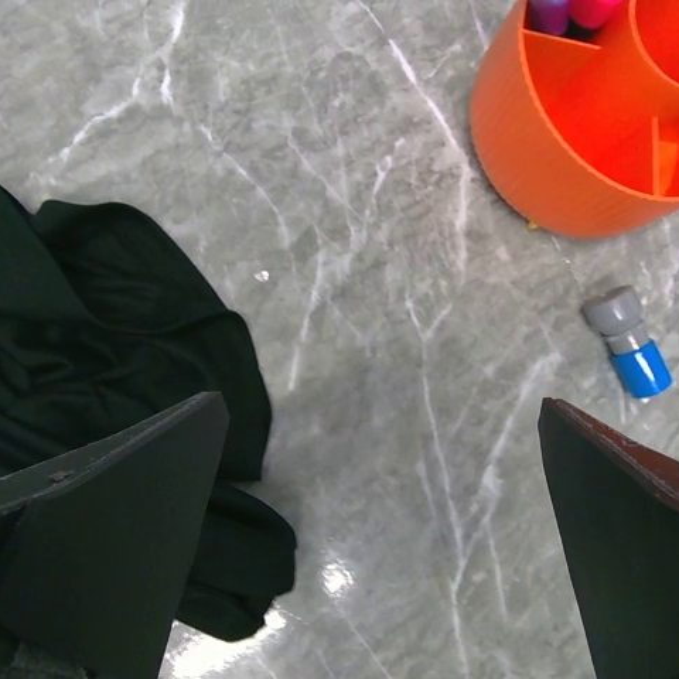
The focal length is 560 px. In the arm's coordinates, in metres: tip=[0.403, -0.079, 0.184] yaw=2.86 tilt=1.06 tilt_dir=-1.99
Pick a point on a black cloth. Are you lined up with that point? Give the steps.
Black cloth: at (79, 311)
Going straight down, the gripper lands at: (322, 420)
Offset right in the image ≈ -0.114 m
Offset up in the image ≈ 0.045 m
Image right, in the arm's axes = (cos(yaw), sin(yaw)) = (cos(2.86), sin(2.86)) = (-0.961, 0.278)
Image up, in the arm's axes = (-sin(yaw), cos(yaw)) = (-0.278, -0.961)
Move = offset right × image right + offset up × image up = -0.114 × (-0.961, 0.278) + 0.045 × (-0.278, -0.961) = (0.097, -0.075) m
New position = tip + move = (0.403, -0.079) + (0.097, -0.075) = (0.500, -0.154) m
Distance to move = √(0.097² + (-0.075)²) = 0.123 m
Lined up (within 0.02 m)? 0.123 ≥ 0.02, so no
